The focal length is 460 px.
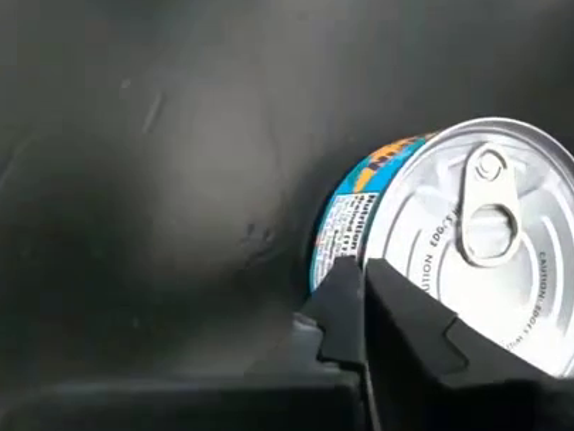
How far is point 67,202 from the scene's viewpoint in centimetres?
11.1

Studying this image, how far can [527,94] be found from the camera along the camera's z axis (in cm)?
16.2

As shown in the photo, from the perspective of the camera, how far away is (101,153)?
0.372 ft

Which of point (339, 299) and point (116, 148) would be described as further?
point (116, 148)

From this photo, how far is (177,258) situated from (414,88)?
0.089m

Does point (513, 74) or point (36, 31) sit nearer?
point (36, 31)

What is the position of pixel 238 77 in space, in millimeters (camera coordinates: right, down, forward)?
(-13, -37, 125)

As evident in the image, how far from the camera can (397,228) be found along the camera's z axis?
0.111m

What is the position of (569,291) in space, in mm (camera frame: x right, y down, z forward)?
(84, 23, 133)

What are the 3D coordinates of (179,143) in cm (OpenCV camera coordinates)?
(-2.8, -1.8, 12.0)

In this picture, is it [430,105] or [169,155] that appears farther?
[430,105]

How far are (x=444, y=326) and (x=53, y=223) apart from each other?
90mm

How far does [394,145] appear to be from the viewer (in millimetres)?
127

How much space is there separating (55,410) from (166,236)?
8.3cm

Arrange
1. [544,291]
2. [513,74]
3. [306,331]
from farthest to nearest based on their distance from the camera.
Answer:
[513,74]
[544,291]
[306,331]

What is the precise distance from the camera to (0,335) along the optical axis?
0.352 feet

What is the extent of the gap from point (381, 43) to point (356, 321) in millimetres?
98

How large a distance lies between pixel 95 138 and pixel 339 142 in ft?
0.216

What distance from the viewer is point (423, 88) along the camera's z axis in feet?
0.479

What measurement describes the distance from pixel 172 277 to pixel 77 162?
0.036 metres

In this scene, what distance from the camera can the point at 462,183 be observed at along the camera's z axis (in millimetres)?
118

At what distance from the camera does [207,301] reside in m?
0.124

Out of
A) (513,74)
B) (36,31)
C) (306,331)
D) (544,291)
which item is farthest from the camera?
(513,74)
